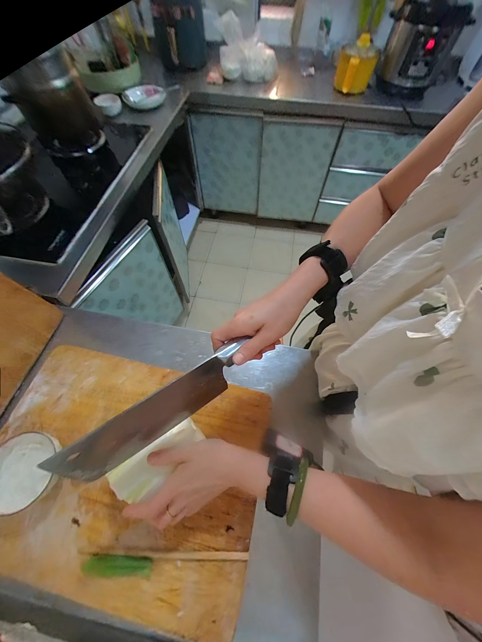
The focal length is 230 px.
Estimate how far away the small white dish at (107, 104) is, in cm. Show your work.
Edges: (93, 103), (122, 103)
True span ≈ 11.8 cm
Apparent span = 122 - 93 = 29 px
Distance from the camera = focal length * true span / apparent span = 230 * 11.8 / 29 = 93.6 cm
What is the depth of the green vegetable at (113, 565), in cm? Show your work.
Edges: (82, 565), (152, 565)
True span ≈ 9.6 cm
Apparent span = 152 - 82 = 70 px
Distance from the camera = focal length * true span / apparent span = 230 * 9.6 / 70 = 31.5 cm
